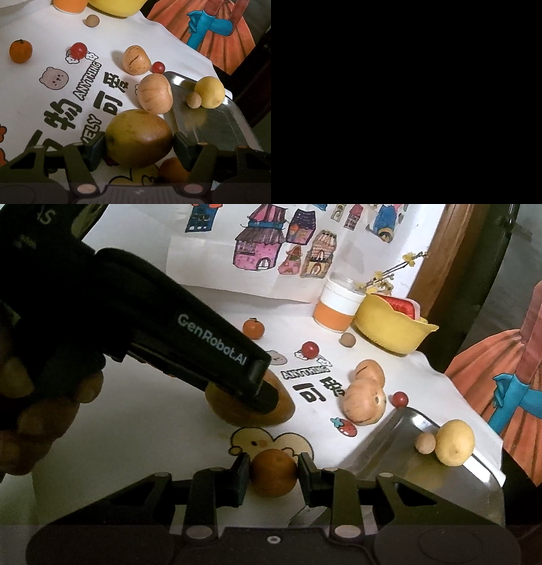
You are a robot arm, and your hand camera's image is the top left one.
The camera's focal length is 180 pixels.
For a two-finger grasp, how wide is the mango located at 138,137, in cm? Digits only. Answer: 5.6
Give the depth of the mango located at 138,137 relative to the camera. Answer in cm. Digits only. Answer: 13.5
